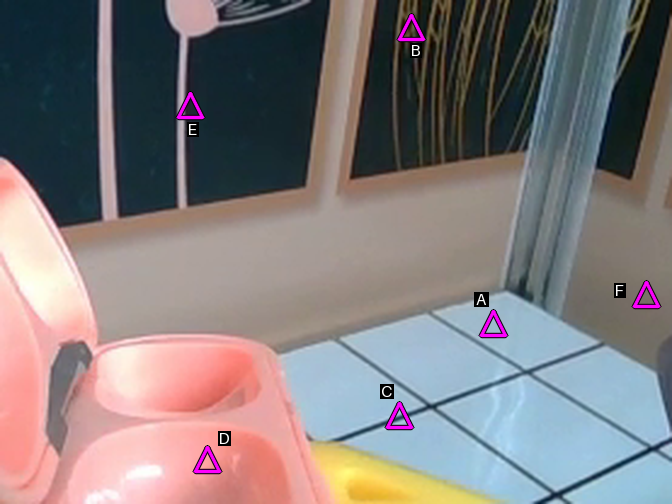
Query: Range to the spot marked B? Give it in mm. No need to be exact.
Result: Estimated at 719 millimeters.
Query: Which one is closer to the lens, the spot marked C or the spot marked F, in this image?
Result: Going with the spot marked C.
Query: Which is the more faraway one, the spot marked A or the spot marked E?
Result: Farther: the spot marked A
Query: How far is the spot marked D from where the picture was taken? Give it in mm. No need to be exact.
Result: 71 millimeters, roughly.
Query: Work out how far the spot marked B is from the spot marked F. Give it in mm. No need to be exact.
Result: Close to 315 millimeters.
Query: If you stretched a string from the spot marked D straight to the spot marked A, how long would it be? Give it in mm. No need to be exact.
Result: I'd say 754 millimeters.
